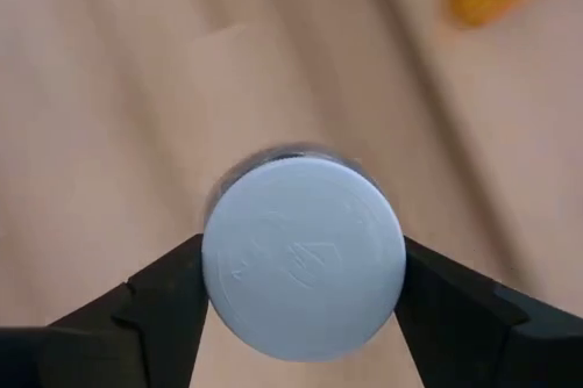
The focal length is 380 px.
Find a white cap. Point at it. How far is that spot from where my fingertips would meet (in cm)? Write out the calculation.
Where the fingertips would meet: pixel (301, 248), depth ≈ 10.9 cm
White cap: pixel (304, 251), depth ≈ 9.0 cm
Ahead = object depth - fingertip depth = 9.0 - 10.9 = -1.9 cm
Right of the fingertips ≈ -0.1 cm
Down from the fingertips ≈ -0.2 cm
Distance = √(ahead² + right² + down²) = √((-1.9)² + (-0.1)² + (-0.2)²) = 1.9 cm
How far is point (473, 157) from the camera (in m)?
0.253
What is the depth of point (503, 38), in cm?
25.0
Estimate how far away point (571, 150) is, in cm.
24.8
